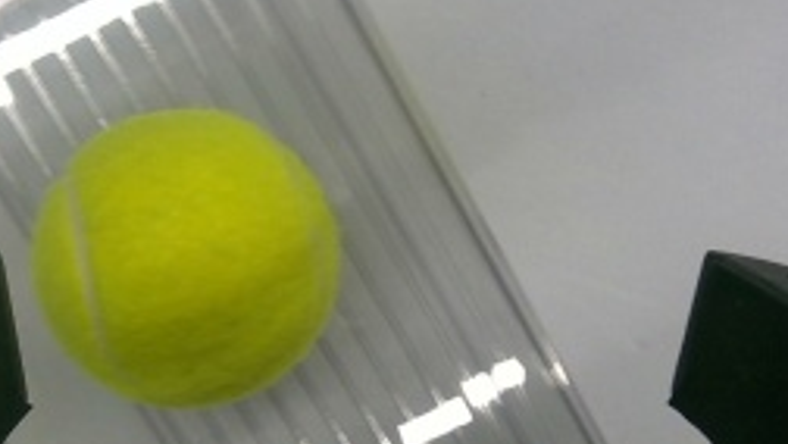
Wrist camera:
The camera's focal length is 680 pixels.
| the ball physical width (m) | 0.060 |
| camera-to-ball distance (m) | 0.119 |
